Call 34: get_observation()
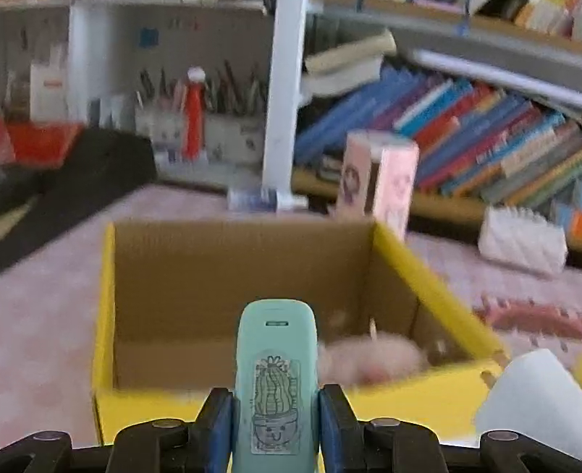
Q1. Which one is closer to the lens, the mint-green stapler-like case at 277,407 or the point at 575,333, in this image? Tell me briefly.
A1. The mint-green stapler-like case at 277,407, I think.

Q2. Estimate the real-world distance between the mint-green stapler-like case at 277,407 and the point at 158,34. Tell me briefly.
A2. Just about 107.9 cm.

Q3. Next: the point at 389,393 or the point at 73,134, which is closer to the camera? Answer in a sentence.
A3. The point at 389,393 is the nearer one.

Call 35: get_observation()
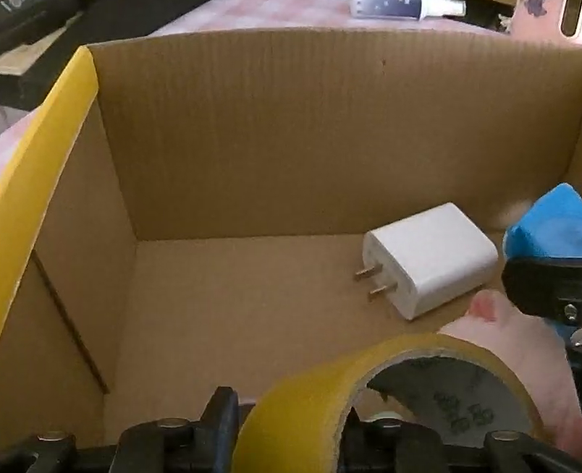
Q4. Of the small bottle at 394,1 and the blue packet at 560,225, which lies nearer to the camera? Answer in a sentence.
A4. The nearer one is the blue packet.

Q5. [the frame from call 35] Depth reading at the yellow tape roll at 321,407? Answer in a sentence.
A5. The camera is 10.3 cm from the yellow tape roll at 321,407.

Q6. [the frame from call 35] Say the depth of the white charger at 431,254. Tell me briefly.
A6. 23.6 cm from the camera.

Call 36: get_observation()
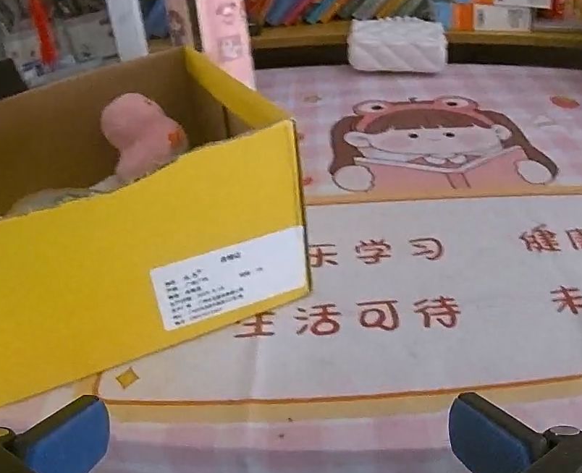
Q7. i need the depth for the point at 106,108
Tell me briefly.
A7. 38.7 cm from the camera.

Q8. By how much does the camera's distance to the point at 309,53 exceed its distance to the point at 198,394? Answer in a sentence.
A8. My estimate is 46.1 cm.

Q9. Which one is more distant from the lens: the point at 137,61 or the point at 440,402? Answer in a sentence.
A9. The more distant is the point at 137,61.

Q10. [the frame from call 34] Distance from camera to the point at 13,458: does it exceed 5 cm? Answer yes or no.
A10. yes

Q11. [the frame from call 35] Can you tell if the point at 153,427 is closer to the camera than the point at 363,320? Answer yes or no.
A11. yes

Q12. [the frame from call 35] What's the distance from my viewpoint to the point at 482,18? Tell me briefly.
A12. Maybe 50.9 cm.

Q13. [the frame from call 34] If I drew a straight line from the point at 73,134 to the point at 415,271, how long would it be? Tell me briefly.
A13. Estimated: 66.7 cm.

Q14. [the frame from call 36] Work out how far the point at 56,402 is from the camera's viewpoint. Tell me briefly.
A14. Approximately 27.2 cm.

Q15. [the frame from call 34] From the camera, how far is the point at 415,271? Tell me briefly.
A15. Around 40.3 cm.

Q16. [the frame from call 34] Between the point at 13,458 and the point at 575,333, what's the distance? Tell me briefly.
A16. Best guess: 60.8 cm.

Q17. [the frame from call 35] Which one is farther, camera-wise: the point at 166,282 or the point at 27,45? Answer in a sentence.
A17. It's the point at 27,45.

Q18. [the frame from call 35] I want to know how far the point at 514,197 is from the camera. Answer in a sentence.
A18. The point at 514,197 sits about 26.5 cm away.

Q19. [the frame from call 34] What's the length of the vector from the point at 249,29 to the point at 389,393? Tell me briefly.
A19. 89.3 cm

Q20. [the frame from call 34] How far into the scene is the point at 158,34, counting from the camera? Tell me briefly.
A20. Estimated at 105.7 cm.

